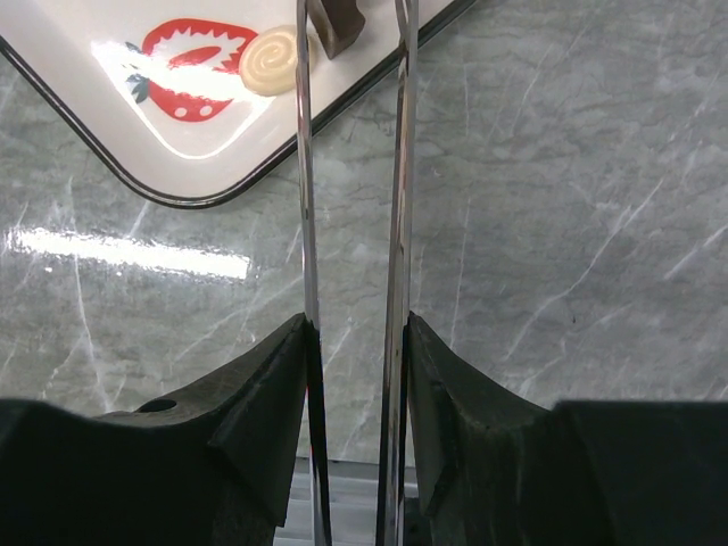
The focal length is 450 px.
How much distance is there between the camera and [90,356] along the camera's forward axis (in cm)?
24.8

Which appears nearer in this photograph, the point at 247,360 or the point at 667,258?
the point at 247,360

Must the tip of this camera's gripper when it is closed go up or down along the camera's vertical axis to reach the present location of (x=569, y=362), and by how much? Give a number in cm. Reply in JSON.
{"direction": "down", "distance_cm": 3.7}

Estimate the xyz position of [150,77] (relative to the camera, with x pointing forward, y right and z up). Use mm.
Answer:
(214, -107, 93)

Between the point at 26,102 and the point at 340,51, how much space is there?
0.509 ft

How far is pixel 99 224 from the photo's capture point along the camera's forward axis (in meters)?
0.231

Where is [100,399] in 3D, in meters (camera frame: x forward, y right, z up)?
(0.254, -0.156, -0.074)

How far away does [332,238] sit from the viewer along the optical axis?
24.1 cm

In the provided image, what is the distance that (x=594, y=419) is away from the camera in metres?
0.033

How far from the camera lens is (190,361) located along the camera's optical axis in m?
0.252

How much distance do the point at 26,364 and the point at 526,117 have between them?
0.996 feet

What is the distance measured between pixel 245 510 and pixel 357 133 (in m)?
0.189

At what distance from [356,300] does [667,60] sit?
0.680ft

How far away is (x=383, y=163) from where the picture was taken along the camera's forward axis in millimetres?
234

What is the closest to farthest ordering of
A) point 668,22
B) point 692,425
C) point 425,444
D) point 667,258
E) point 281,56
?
point 692,425 → point 425,444 → point 281,56 → point 668,22 → point 667,258

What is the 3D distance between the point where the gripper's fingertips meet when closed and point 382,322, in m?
0.106

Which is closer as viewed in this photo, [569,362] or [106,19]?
[106,19]

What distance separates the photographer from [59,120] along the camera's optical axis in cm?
21.8

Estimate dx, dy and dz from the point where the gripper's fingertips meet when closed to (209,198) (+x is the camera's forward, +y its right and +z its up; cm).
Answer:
(6.5, -7.3, 5.3)

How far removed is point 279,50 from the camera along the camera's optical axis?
206 millimetres

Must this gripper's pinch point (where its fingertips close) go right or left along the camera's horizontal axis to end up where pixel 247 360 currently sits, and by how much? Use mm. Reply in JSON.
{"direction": "left", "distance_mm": 24}

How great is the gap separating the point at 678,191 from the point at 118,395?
1.106ft

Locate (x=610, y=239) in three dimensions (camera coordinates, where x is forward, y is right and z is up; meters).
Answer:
(0.252, 0.134, 0.018)

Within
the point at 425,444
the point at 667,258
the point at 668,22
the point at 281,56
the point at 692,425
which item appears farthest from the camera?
the point at 667,258

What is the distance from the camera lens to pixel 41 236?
9.09 inches

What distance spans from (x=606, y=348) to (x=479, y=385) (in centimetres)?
21.8

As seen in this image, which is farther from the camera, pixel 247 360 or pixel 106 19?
pixel 106 19
